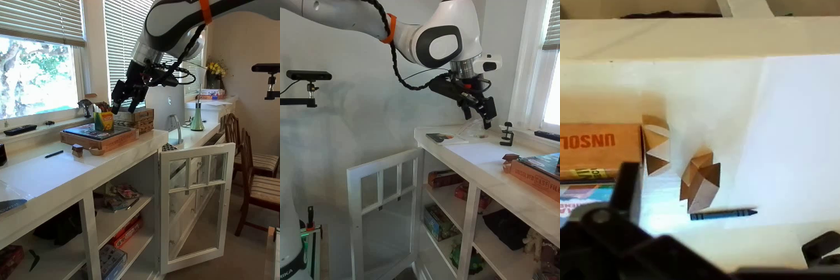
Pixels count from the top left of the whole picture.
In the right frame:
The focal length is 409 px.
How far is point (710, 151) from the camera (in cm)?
42.7
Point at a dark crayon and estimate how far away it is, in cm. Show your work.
Location: (724, 215)
Edges: (690, 217), (757, 211)
Apparent size = sqrt((757 - 690)^2 + (217 - 211)^2) = 67 px
Actual size ≈ 8.6 cm
Distance from the camera = focal length * actual size / apparent size = 409 * 8.6 / 67 = 52.5 cm
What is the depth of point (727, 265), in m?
0.630
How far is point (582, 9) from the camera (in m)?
0.722
